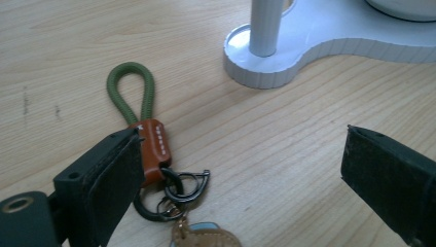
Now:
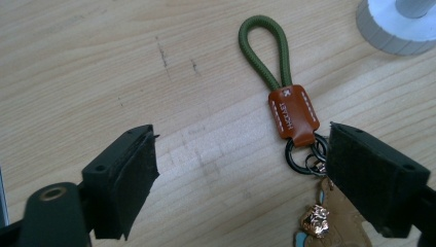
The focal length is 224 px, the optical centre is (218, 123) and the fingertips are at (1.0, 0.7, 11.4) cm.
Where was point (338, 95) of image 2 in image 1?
[203, 129]
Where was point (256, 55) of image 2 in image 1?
[122, 96]
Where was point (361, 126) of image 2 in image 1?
[226, 158]
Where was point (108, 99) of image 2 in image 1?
out of view
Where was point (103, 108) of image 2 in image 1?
out of view
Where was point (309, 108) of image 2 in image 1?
[160, 141]
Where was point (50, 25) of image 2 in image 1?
out of view
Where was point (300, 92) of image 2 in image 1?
[155, 126]
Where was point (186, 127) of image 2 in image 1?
[27, 177]
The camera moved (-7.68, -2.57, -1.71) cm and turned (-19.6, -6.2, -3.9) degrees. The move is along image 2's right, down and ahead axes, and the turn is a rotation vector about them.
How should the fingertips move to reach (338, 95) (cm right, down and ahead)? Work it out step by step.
Same point in image 1: (203, 129)
Lens distortion: small
Without the rotation = (203, 129) rotated by (19.6, 6.2, 3.9) degrees = (230, 50)
Parallax in x = 230 − 338 = -108 px
Pixels from centre = 230 − 218 = 12 px
Depth = (focal length × move right − pixels from centre × move ahead) ÷ parallax = (224 × (-7.68) − 12 × (-1.71)) ÷ (-108) = (-1720.32 − (-20.52)) ÷ (-108) = -1699.8 ÷ (-108) = 15.7 cm
Right of the camera = (x − centre x) × depth ÷ focal length = (338 − 218) × 15.7 ÷ 224 = 8.4 cm
Down from the camera = (y − centre y) × depth ÷ focal length = (95 − 123) × 15.7 ÷ 224 = -2.0 cm
Offset = (right, down, depth) − fingertips = (8.4, -2.0, 15.7) − (1.0, 0.7, 11.4) = (7.4, -2.7, 4.3) cm
Would the fingertips close on that exact spot? no
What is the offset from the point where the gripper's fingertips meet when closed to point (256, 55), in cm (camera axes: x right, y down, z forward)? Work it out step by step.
Same point in image 1: (122, 96)
Lens distortion: small
Without the rotation = (122, 96) rotated by (19.6, 6.2, 3.9) degrees = (146, 8)
Parallax in x = 146 − 256 = -110 px
Pixels from centre = 146 − 218 = -72 px
Depth = (focal length × move right − pixels from centre × move ahead) ÷ parallax = (224 × (-7.68) − (-72) × (-1.71)) ÷ (-110) = (-1720.32 − 123.12) ÷ (-110) = -1843.44 ÷ (-110) = 16.8 cm
Right of the camera = (x − centre x) × depth ÷ focal length = (256 − 218) × 16.8 ÷ 224 = 2.9 cm
Down from the camera = (y − centre y) × depth ÷ focal length = (55 − 123) × 16.8 ÷ 224 = -5.1 cm
Offset = (right, down, depth) − fingertips = (2.9, -5.1, 16.8) − (1.0, 0.7, 11.4) = (1.9, -5.8, 5.4) cm
Would the fingertips close on that exact spot? no
